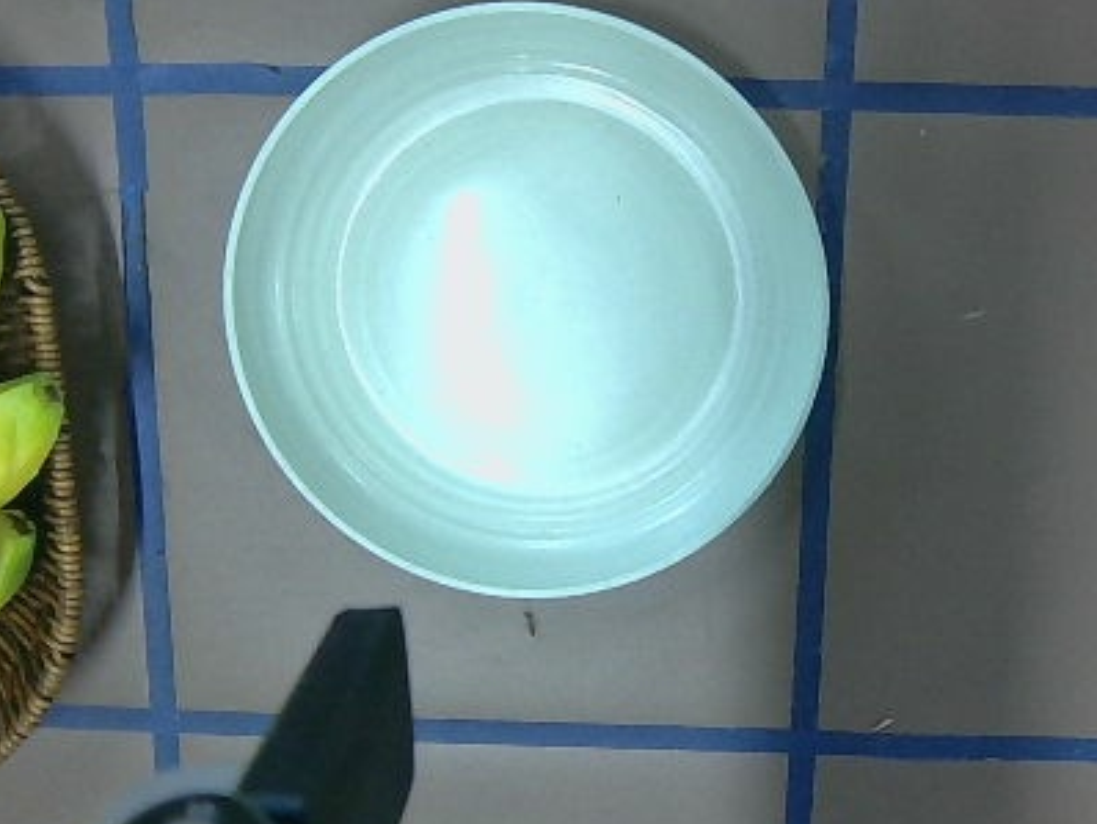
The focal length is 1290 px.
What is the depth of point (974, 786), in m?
0.479
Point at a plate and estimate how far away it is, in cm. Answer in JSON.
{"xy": [527, 260], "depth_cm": 43.5}
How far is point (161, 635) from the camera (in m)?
0.470
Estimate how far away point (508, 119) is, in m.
0.425
